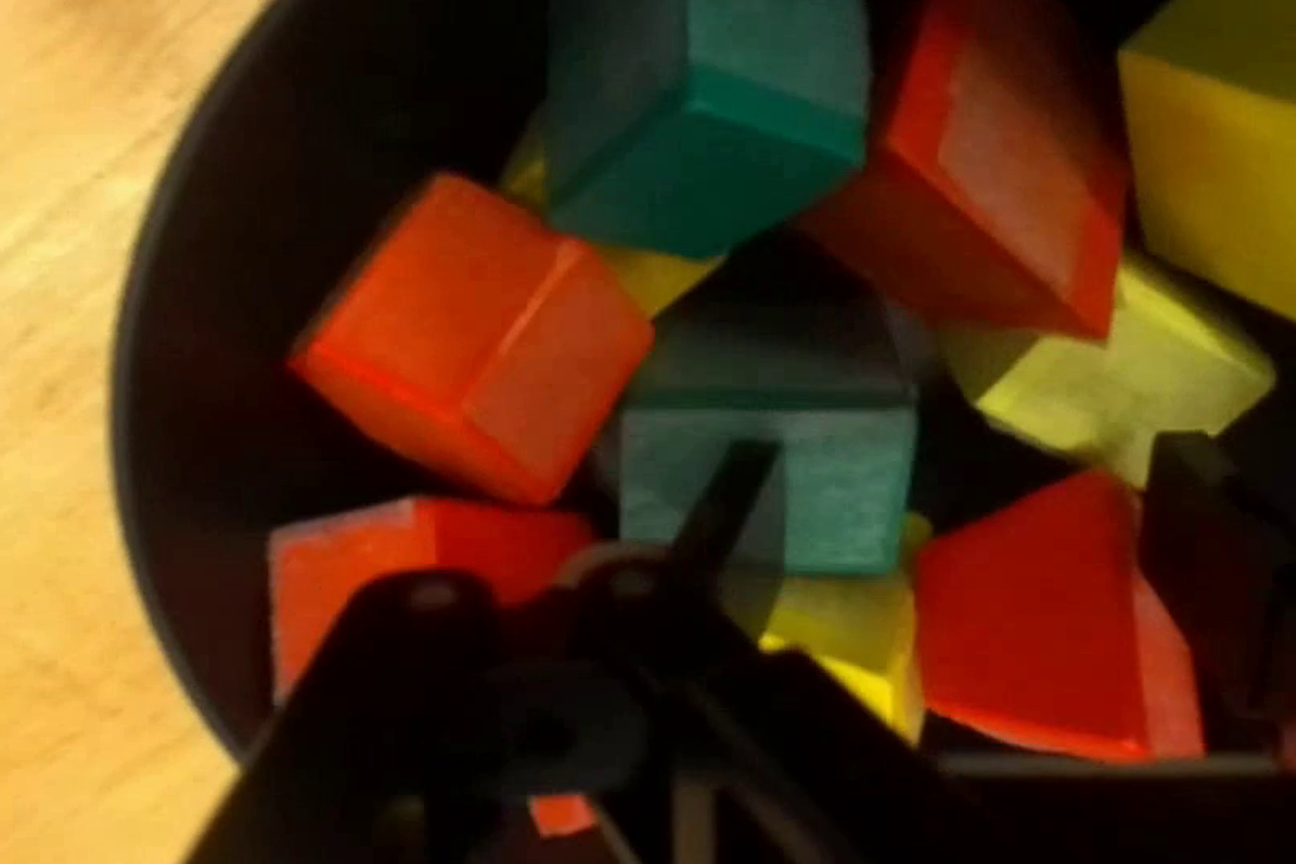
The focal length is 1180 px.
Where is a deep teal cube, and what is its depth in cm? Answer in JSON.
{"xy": [712, 53], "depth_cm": 11.9}
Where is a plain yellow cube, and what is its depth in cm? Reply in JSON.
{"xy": [654, 273], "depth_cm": 14.9}
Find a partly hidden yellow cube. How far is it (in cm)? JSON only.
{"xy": [1267, 65], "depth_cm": 13.4}
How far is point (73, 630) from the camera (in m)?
0.214
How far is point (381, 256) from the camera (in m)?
0.137
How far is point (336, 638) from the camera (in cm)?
10.9
